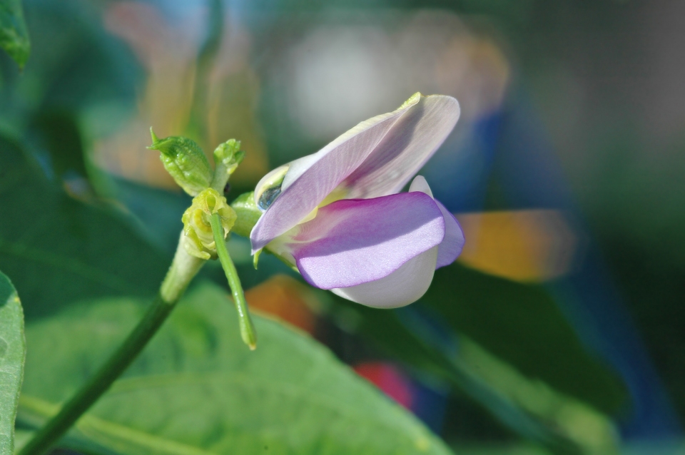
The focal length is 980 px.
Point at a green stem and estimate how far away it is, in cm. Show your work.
Position in the image: (234, 283)
Edge pixels: (212, 215), (254, 349)
Size in pixels = √((254 − 212)² + (349 − 215)²) = 140 px
True size ≈ 1.3 cm
Distance from the camera = focal length × true size ÷ size in pixels = 980 × 1.3 ÷ 140 = 9.1 cm
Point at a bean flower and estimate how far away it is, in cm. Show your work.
Position in the image: (365, 209)
Edge pixels: (301, 273), (457, 117)
Size in pixels = √((457 − 301)² + (273 − 117)²) = 221 px
True size ≈ 2.4 cm
Distance from the camera = focal length × true size ÷ size in pixels = 980 × 2.4 ÷ 221 = 10.6 cm
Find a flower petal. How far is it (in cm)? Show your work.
Position in the image: (362, 238)
Edge pixels: (275, 252), (442, 217)
Size in pixels = √((442 − 275)² + (252 − 217)²) = 171 px
True size ≈ 1.9 cm
Distance from the camera = focal length × true size ÷ size in pixels = 980 × 1.9 ÷ 171 = 10.9 cm
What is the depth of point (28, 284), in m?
0.14
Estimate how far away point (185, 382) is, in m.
0.15
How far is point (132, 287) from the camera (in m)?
0.15
